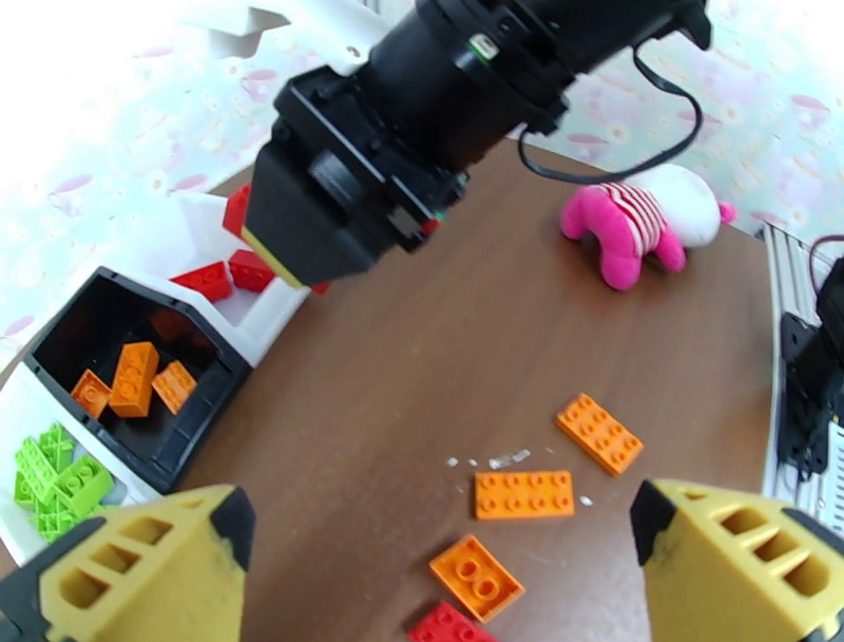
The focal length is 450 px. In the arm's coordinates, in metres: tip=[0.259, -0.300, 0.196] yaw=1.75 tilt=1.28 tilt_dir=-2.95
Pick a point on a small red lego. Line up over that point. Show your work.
Small red lego: at (443, 625)
Where the gripper would land: (444, 606)
Offset right in the picture ≈ -0.001 m
Offset up in the picture ≈ -0.012 m
Picture right, in the arm's axes = (cos(yaw), sin(yaw)) = (cos(1.75), sin(1.75)) = (-0.178, 0.984)
Picture up, in the arm's axes = (-sin(yaw), cos(yaw)) = (-0.984, -0.178)
Move = offset right × picture right + offset up × picture up = -0.001 × (-0.178, 0.984) + (-0.012) × (-0.984, -0.178) = (0.012, 0.001) m
Target = tip + move = (0.259, -0.300) + (0.012, 0.001) = (0.271, -0.299) m
Length of the move = √(0.012² + 0.001²) = 0.012 m
Lined up before the move (within 0.02 m)? 0.012 < 0.02, so yes
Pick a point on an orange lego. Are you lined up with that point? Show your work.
Orange lego: at (467, 569)
Where the gripper would land: (444, 606)
Offset right in the picture ≈ 0.013 m
Offset up in the picture ≈ 0.024 m
Picture right, in the arm's axes = (cos(yaw), sin(yaw)) = (cos(1.75), sin(1.75)) = (-0.178, 0.984)
Picture up, in the arm's axes = (-sin(yaw), cos(yaw)) = (-0.984, -0.178)
Move = offset right × picture right + offset up × picture up = 0.013 × (-0.178, 0.984) + 0.024 × (-0.984, -0.178) = (-0.026, 0.009) m
Target = tip + move = (0.259, -0.300) + (-0.026, 0.009) = (0.233, -0.291) m
Length of the move = √((-0.026)² + 0.009²) = 0.028 m
Lined up (within 0.02 m)? 0.028 ≥ 0.02, so no
